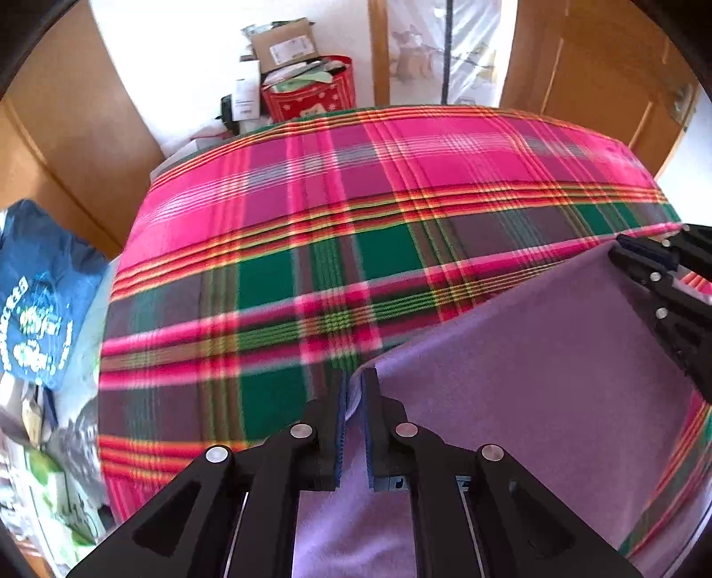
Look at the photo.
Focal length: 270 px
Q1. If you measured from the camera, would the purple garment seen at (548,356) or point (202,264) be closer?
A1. the purple garment seen at (548,356)

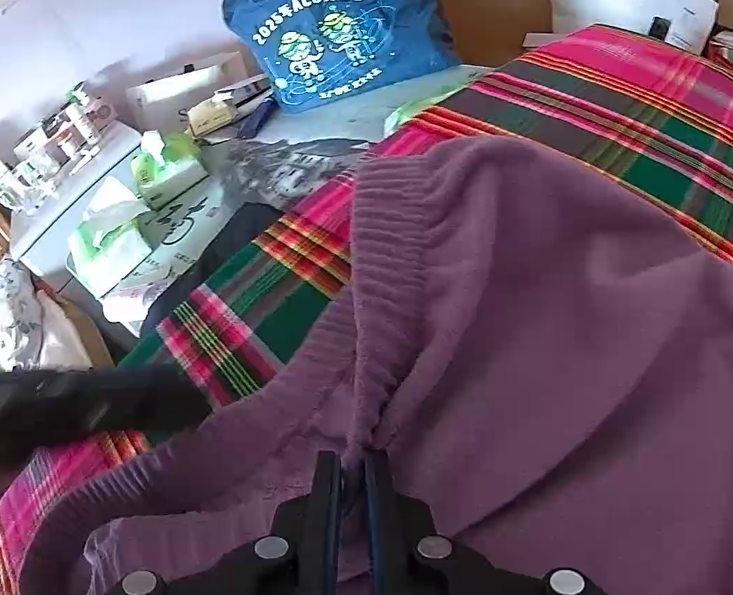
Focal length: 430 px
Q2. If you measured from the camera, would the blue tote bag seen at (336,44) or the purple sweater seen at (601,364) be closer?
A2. the purple sweater

